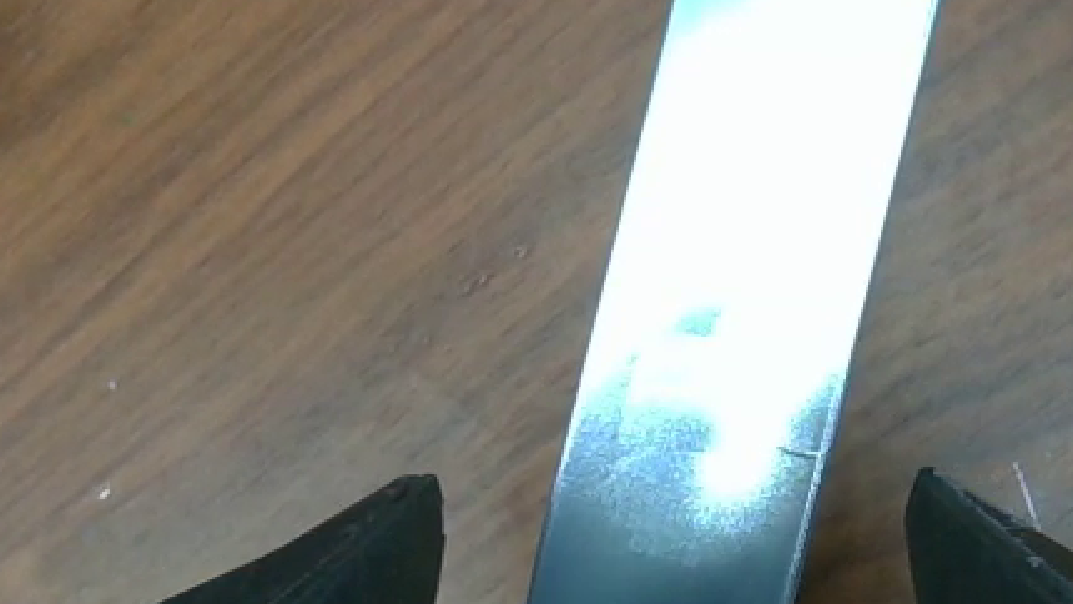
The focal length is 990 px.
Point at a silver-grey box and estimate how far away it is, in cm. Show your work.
Position in the image: (762, 245)
Opposite edges: (617, 232), (866, 294)
Span in the image = sqrt((866 - 617)^2 + (294 - 232)^2) = 257 px
True span: about 3.6 cm
Depth = focal length * true span / span in the image = 990 * 3.6 / 257 = 13.9 cm
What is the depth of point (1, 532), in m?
0.195
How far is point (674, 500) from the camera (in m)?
0.138
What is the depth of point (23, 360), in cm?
19.5
